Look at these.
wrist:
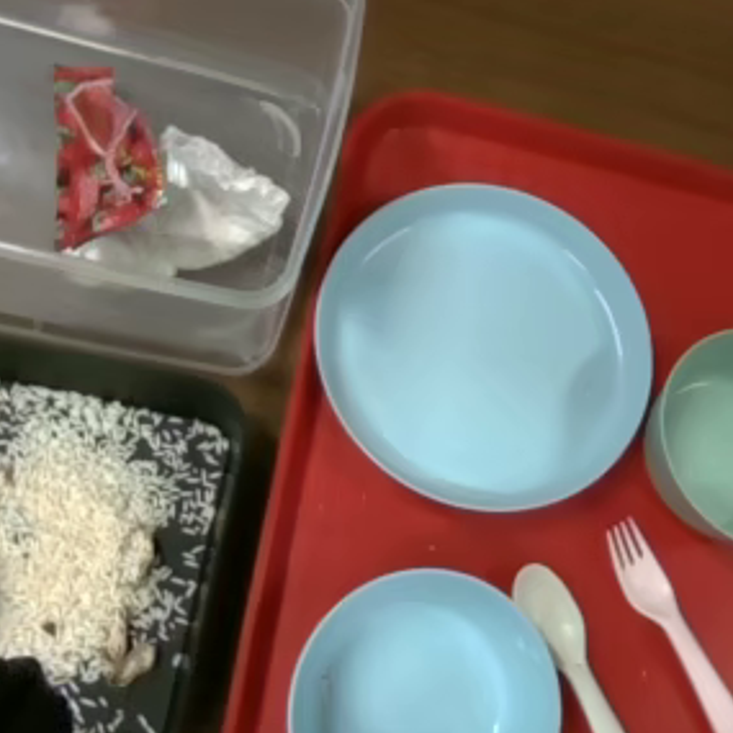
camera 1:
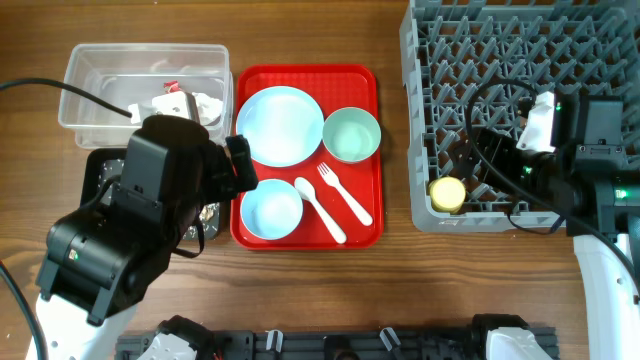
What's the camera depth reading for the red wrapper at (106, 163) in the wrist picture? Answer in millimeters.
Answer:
402 millimetres
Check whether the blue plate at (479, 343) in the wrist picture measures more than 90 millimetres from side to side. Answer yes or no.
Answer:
Yes
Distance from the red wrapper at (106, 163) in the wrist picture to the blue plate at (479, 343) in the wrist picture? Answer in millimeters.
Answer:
208 millimetres
